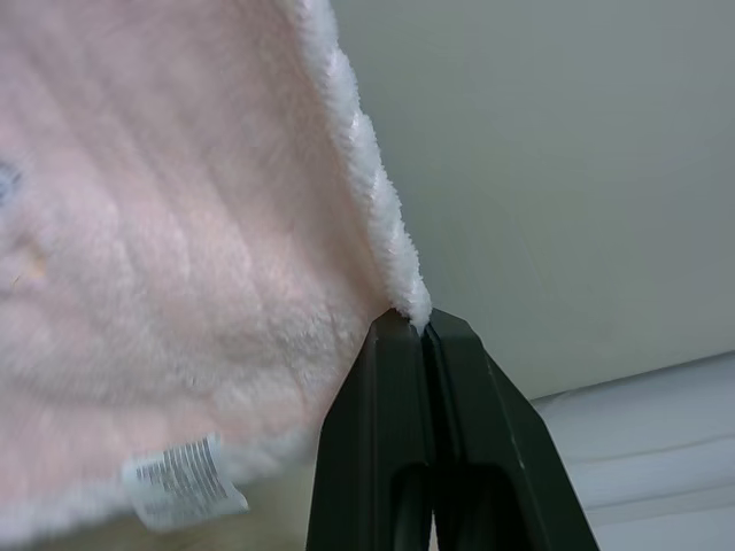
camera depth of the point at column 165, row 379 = 106 millimeters
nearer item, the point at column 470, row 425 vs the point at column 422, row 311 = the point at column 470, row 425
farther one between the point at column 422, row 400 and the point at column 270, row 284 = the point at column 270, row 284
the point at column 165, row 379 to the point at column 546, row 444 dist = 84 millimeters
